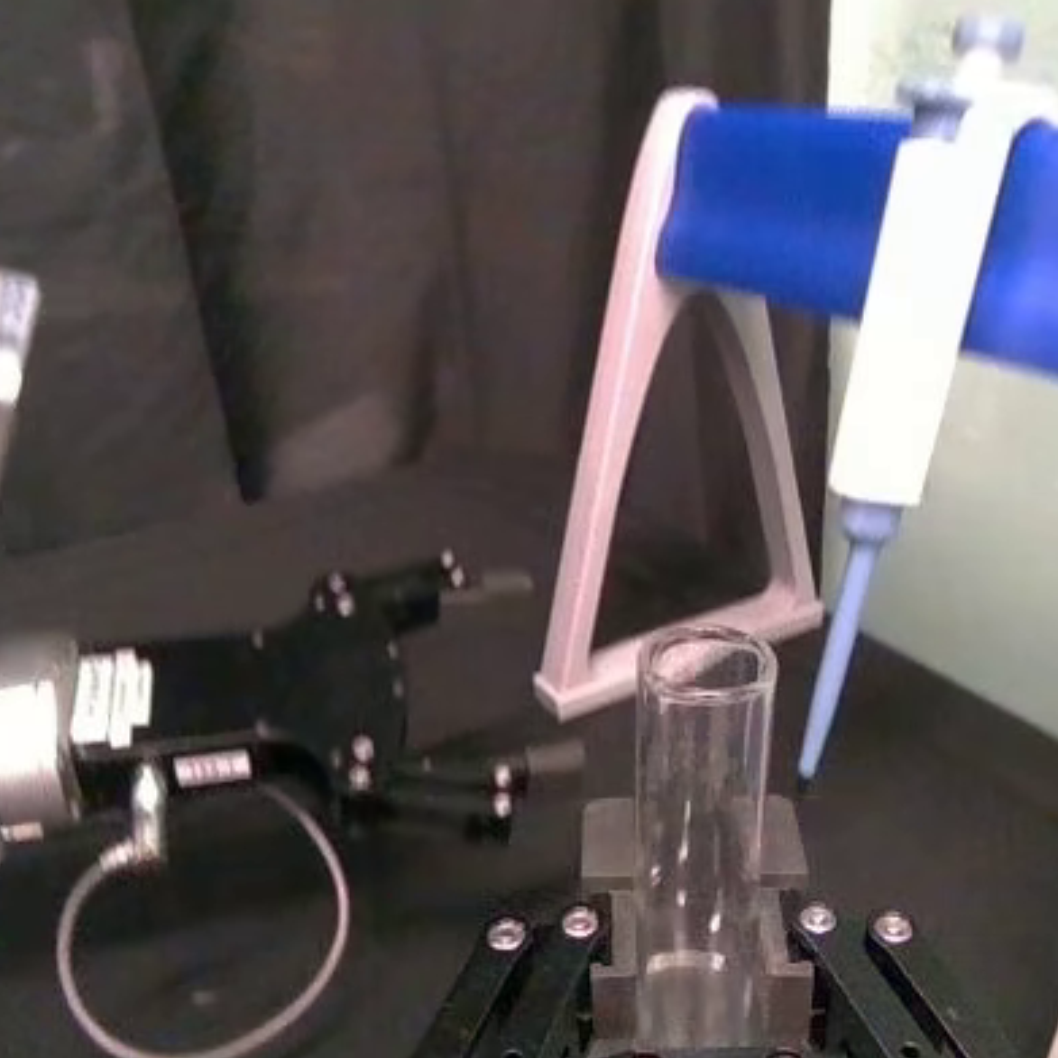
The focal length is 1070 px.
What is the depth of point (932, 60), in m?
0.776
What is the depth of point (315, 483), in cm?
78.1
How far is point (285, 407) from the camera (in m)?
0.751
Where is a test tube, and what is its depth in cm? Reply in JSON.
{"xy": [707, 680], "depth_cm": 14.2}
